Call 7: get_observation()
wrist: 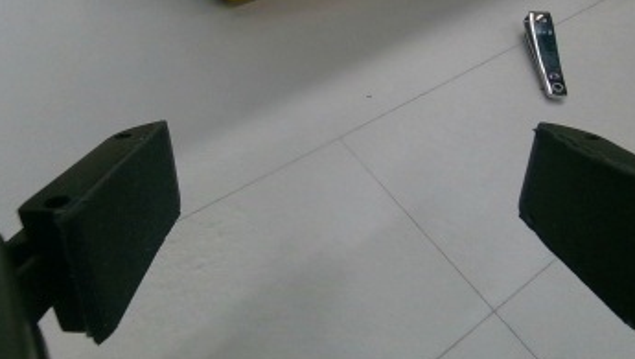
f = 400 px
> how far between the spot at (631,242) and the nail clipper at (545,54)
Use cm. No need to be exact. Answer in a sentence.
Measured point to point, the spot at (631,242) and the nail clipper at (545,54) are 17 cm apart.
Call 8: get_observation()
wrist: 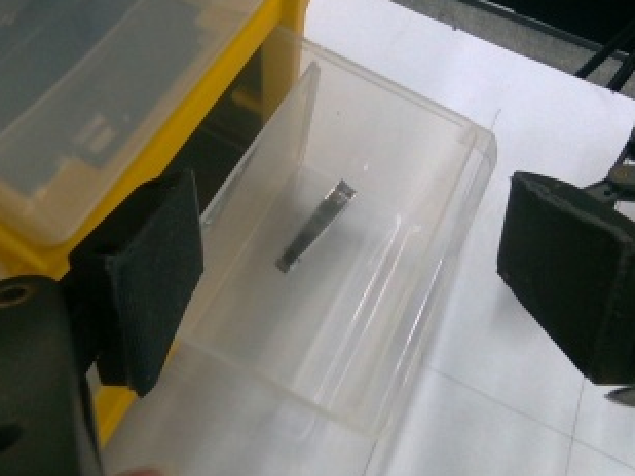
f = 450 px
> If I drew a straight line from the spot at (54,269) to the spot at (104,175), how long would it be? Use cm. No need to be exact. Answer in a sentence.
A string stretched from the spot at (54,269) to the spot at (104,175) would measure 3 cm.
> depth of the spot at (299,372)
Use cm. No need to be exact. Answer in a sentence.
Judging by eye, the spot at (299,372) is 22 cm from the camera.
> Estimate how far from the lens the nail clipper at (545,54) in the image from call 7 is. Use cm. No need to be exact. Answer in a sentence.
The depth of the nail clipper at (545,54) in the image from call 7 is 20 cm.
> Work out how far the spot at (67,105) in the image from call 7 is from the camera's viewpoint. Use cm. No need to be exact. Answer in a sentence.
The z-distance from the camera to the spot at (67,105) in the image from call 7 is 19 cm.
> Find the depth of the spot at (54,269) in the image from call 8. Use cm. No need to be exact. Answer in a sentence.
Seen from the camera, the spot at (54,269) in the image from call 8 lies at a depth of 11 cm.
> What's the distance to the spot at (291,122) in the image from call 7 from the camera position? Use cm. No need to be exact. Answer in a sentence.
Along the camera's viewing axis, the spot at (291,122) in the image from call 7 is 18 cm out.
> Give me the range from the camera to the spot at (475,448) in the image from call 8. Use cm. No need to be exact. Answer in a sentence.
The range from the camera to the spot at (475,448) in the image from call 8 is 22 cm.
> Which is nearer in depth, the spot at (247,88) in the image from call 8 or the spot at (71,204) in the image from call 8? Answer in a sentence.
Of the two, the spot at (247,88) in the image from call 8 and the spot at (71,204) in the image from call 8, the one nearest the camera is the spot at (71,204) in the image from call 8.
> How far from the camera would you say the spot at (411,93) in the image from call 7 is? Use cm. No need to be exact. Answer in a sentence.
In camera coordinates, the spot at (411,93) in the image from call 7 has a depth of 19 cm.
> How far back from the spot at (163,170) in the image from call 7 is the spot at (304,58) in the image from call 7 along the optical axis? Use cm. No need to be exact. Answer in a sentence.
The range offset of the spot at (304,58) in the image from call 7 beyond the spot at (163,170) in the image from call 7 is 12 cm.
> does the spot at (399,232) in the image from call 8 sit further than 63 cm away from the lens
No
